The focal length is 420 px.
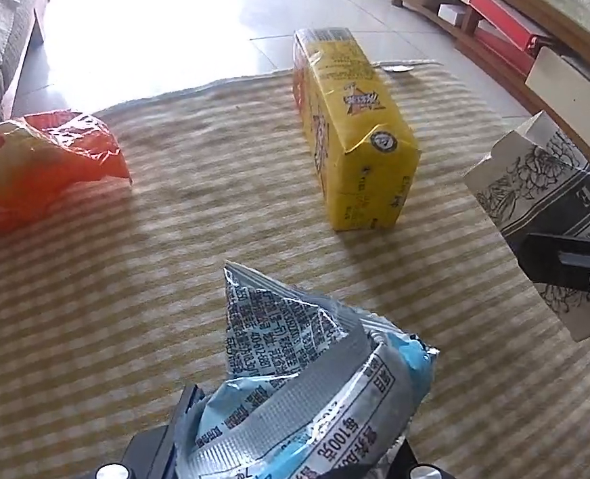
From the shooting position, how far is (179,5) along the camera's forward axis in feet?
5.093

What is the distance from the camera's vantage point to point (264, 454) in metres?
0.067

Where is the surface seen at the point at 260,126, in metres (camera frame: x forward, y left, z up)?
(0.273, 0.023, 0.077)

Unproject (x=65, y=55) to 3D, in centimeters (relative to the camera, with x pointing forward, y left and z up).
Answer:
(125.5, 81.7, 70.7)

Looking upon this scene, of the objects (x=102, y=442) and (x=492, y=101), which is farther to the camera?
(x=492, y=101)

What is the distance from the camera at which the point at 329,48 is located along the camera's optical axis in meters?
0.234

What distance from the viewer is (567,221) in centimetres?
13.1

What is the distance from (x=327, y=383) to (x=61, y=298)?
0.158 m

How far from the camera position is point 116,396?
0.505ft

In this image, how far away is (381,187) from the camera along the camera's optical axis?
0.197m

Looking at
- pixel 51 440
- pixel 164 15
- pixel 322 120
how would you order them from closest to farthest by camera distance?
1. pixel 51 440
2. pixel 322 120
3. pixel 164 15

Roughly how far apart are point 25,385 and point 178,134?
0.180 meters

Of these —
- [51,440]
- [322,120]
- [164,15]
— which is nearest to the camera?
[51,440]

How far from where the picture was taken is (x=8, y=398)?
0.144m

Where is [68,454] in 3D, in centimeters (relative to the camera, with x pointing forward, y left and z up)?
(13.5, 9.3, -8.6)

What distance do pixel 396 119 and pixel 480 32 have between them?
1.518 meters

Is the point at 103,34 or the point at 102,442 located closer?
the point at 102,442

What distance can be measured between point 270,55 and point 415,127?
1.114 m

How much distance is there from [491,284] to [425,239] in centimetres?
4.5

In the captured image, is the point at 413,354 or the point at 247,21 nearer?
the point at 413,354

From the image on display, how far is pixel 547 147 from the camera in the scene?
5.67 inches

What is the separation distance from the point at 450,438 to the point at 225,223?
15.2 centimetres

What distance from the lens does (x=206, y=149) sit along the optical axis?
9.98 inches
